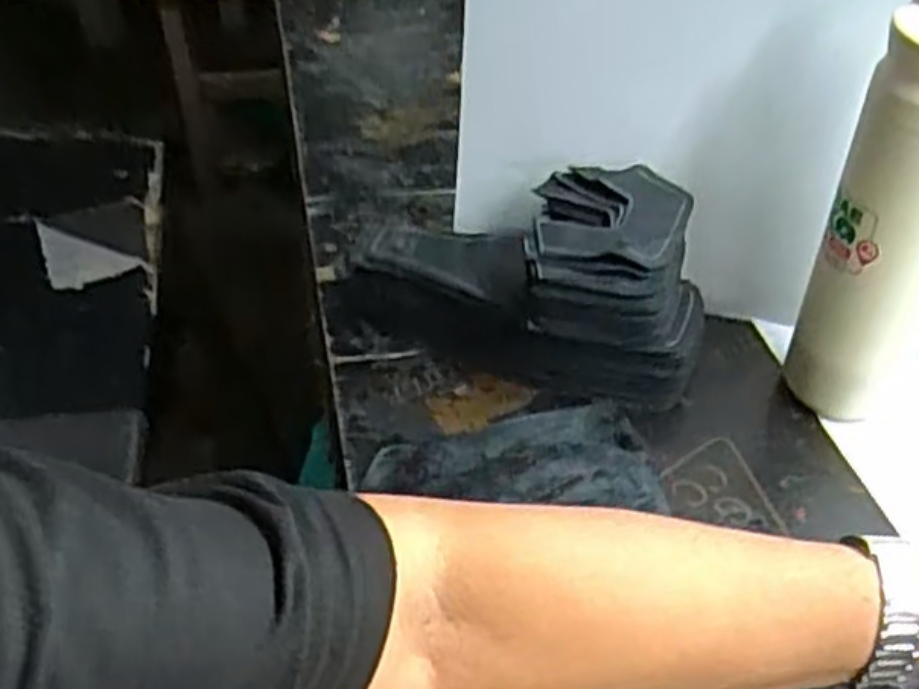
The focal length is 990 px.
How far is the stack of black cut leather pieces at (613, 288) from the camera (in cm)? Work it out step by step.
Opposite edges: (641, 165), (641, 407)
Real size ≈ 13.9 cm
Size in pixels = 407 - 165 = 242 px
Distance = focal length × real size / size in pixels = 990 × 13.9 / 242 = 56.9 cm
